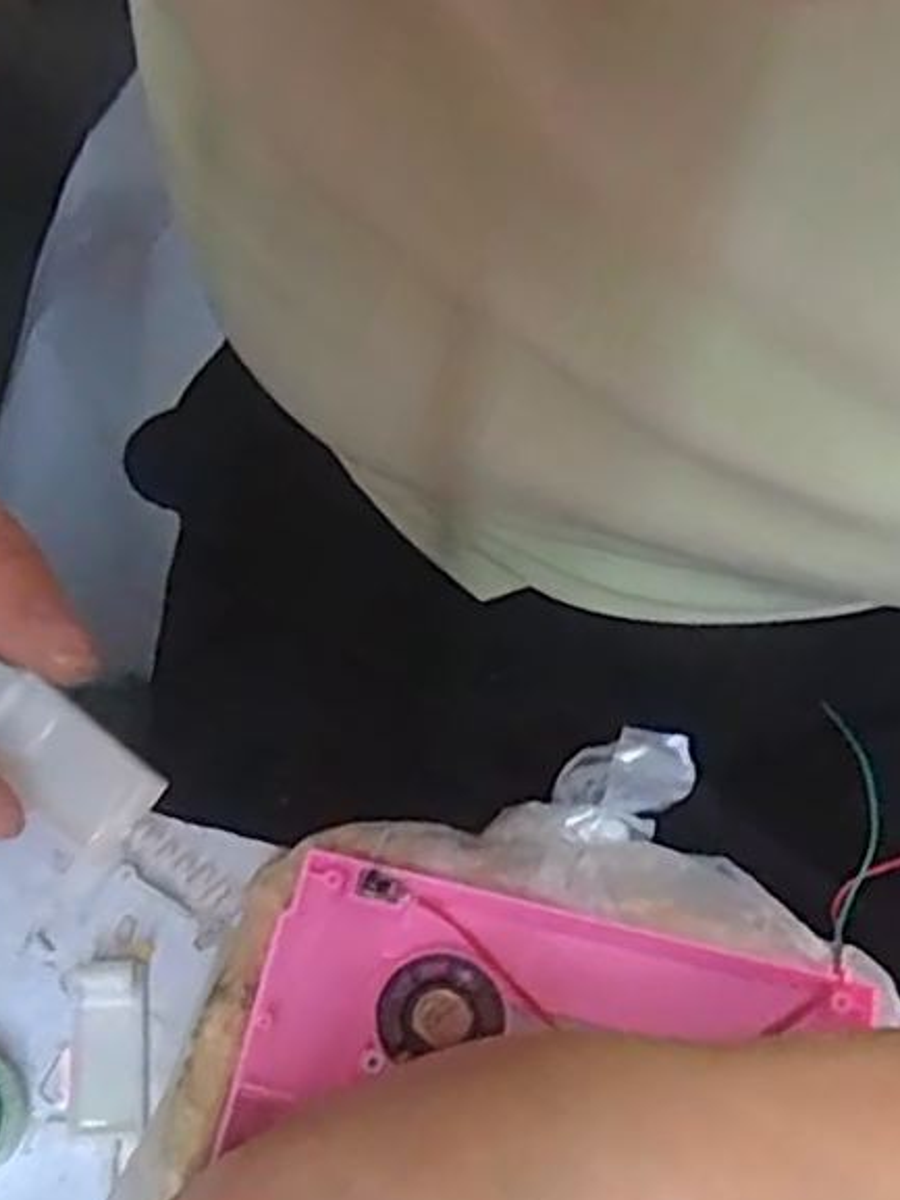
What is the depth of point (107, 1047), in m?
0.288
